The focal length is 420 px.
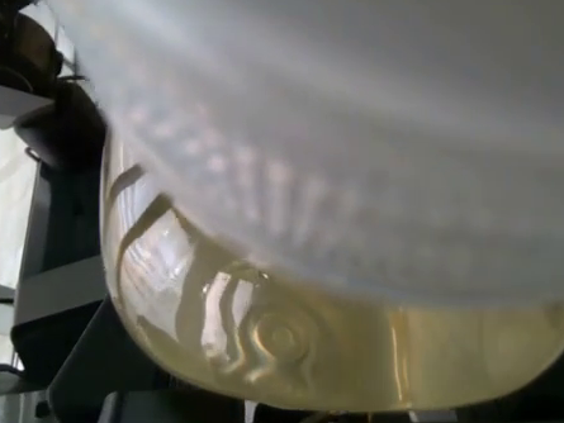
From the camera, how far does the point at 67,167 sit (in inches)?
15.26

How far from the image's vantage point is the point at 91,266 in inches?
15.05

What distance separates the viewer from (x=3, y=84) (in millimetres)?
320

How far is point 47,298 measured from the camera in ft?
1.222

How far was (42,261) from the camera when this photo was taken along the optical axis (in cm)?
38.8

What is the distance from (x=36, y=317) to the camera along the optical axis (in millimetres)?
365

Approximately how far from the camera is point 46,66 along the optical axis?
34.0cm

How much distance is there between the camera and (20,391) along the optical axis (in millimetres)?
366
